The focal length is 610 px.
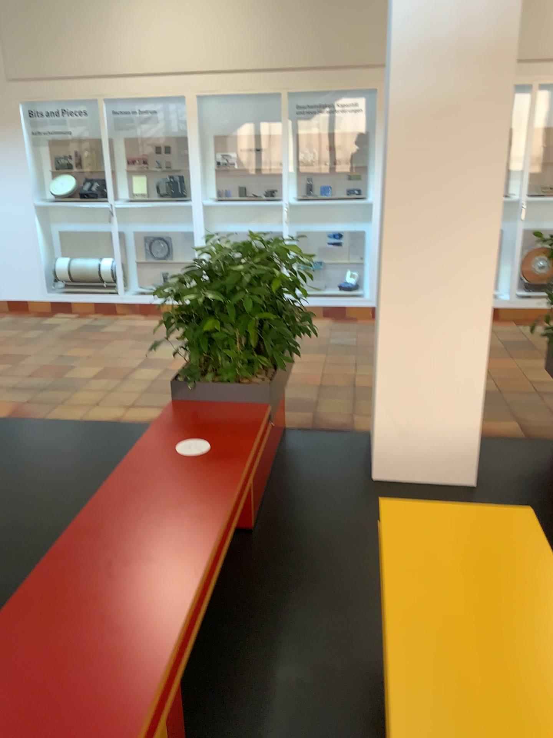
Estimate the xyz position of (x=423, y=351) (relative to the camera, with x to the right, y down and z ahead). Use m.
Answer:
(0.69, -0.04, 2.87)

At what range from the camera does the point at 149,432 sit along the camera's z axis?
263cm

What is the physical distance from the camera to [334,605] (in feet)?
7.43

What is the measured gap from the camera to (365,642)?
6.84 feet

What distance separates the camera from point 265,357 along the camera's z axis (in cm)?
306

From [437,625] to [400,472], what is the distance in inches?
60.2

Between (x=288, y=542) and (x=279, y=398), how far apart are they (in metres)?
0.85

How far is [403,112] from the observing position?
2.55 m

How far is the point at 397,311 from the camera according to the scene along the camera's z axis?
2.84m

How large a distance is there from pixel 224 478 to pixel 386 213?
1.35 meters

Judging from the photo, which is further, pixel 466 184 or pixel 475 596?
pixel 466 184

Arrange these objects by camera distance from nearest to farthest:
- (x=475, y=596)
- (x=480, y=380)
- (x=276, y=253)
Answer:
(x=475, y=596) → (x=480, y=380) → (x=276, y=253)

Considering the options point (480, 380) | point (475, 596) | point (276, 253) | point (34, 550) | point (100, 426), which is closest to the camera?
point (475, 596)

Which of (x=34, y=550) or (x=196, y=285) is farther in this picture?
(x=196, y=285)

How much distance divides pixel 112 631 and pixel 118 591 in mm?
157

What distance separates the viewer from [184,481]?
7.40 ft

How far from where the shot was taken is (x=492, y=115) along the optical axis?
98.0 inches

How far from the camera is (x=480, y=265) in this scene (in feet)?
8.82

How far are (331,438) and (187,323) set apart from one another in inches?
45.6

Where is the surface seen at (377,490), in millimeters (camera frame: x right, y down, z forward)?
(503, 637, 3025)

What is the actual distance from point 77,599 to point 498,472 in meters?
2.25

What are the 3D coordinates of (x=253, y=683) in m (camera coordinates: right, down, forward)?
(-0.07, 1.02, 1.93)

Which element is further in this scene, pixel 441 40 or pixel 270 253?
pixel 270 253
